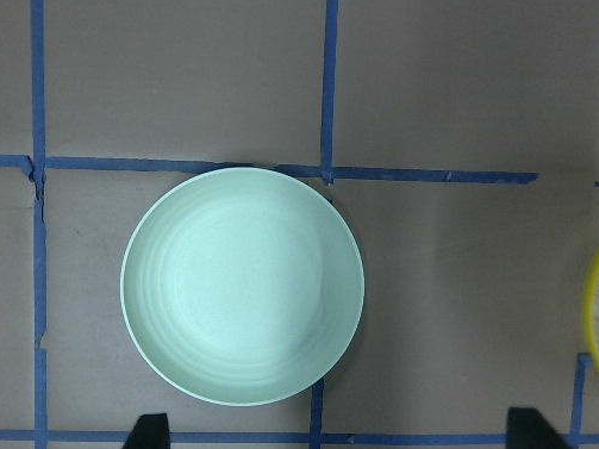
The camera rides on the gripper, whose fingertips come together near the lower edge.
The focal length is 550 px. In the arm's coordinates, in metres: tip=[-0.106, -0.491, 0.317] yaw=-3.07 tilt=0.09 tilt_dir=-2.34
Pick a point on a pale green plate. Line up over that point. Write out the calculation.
Pale green plate: at (244, 281)
Spot straight below the gripper: (284, 275)
Gap right in the image ≈ -0.035 m
Gap up in the image ≈ -0.003 m
Image right, in the arm's axes = (cos(yaw), sin(yaw)) = (cos(-3.07), sin(-3.07)) = (-0.997, -0.072)
Image up, in the arm's axes = (-sin(yaw), cos(yaw)) = (0.072, -0.997)
Move = gap right × image right + gap up × image up = -0.035 × (-0.997, -0.072) + (-0.003) × (0.072, -0.997) = (0.035, 0.006) m
New position = tip + move = (-0.106, -0.491) + (0.035, 0.006) = (-0.071, -0.485) m
Distance to move = √(0.035² + 0.006²) = 0.036 m
Already lined up (within 0.02 m)? 0.036 ≥ 0.02, so no
